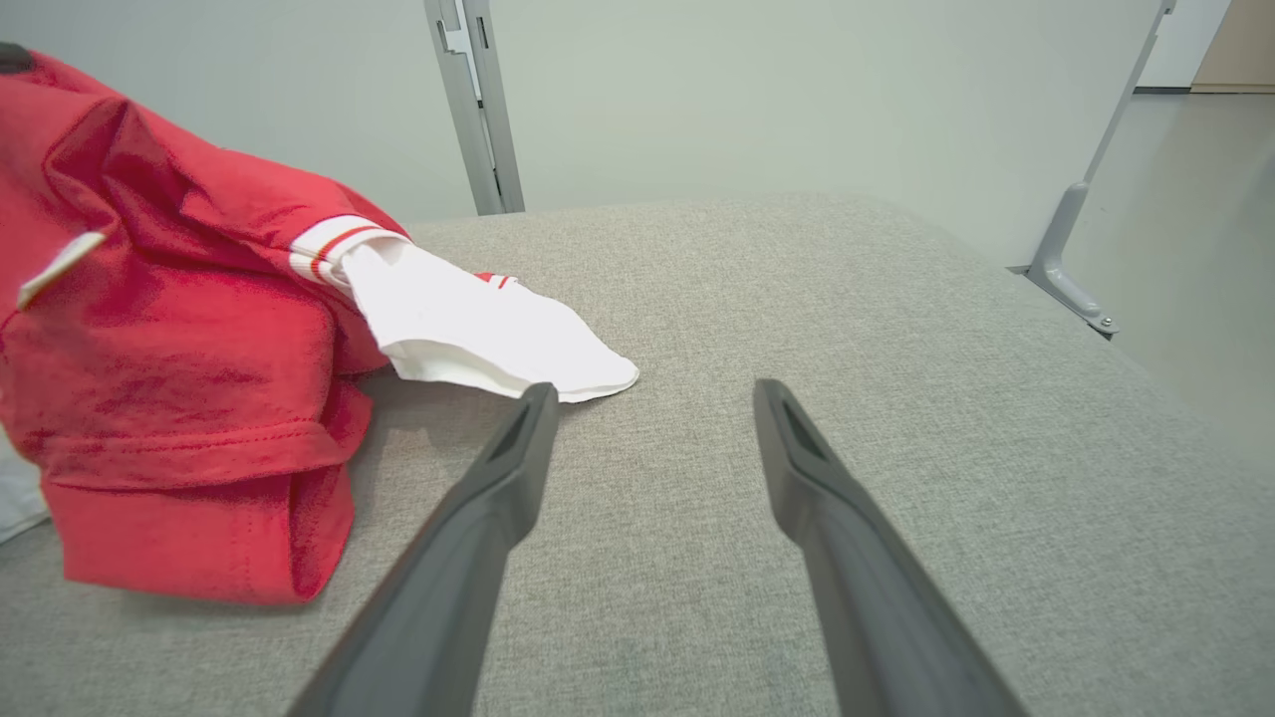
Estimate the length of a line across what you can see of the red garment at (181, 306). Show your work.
Physical size: about 16.2 cm
Endpoints: (144, 589), (203, 141)
Size in pixels = sqrt((203 - 144)^2 + (589 - 141)^2) = 452 px
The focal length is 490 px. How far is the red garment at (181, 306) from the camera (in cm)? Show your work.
Distance from the camera = focal length * physical size / size in pixels = 490 * 16.2 / 452 = 17.6 cm
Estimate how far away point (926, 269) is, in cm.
34.7
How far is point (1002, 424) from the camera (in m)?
0.23
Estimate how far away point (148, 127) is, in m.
0.17
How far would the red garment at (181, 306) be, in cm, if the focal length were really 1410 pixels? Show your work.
Distance from the camera = focal length * physical size / size in pixels = 1410 * 16.2 / 452 = 50.5 cm
